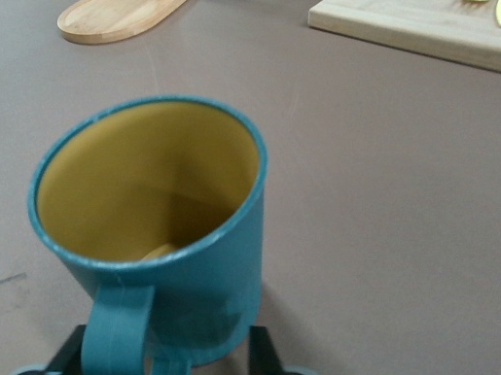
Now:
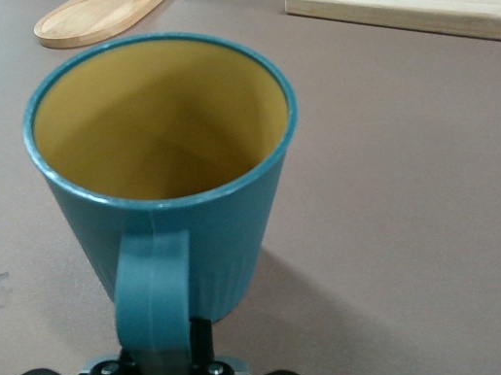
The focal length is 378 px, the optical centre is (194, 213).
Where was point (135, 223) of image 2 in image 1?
moved
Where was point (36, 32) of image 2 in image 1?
[59, 25]
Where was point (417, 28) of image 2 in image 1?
[437, 56]
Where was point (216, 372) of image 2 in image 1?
on the gripper
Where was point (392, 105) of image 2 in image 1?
[404, 136]
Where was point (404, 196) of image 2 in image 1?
[406, 232]
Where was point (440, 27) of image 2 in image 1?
[459, 57]
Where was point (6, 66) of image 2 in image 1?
[28, 58]
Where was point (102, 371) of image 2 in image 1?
on the gripper
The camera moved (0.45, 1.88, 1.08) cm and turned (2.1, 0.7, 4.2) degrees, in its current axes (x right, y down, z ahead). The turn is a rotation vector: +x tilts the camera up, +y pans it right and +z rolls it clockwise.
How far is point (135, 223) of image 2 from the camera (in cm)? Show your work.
Same point in image 1: it moved, so can't triangulate
Depth ≈ 9.3 cm
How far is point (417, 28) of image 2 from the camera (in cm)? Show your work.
Same point in image 1: (437, 56)
Lens distortion: small
With the camera's turn undone = (437, 56) rotated by (-2.1, -0.7, -4.2) degrees = (416, 56)
Shift in y = 56 - 28 = 28 px
Pixels from centre = 56 - 213 = -157 px
Depth = (focal length · move down - pixels from centre · move ahead) / shift = (378 · 1.88 - (-157) · 1.08) / 28 = (710.64 - (-169.56)) / 28 = 880.2 / 28 = 31.4 cm
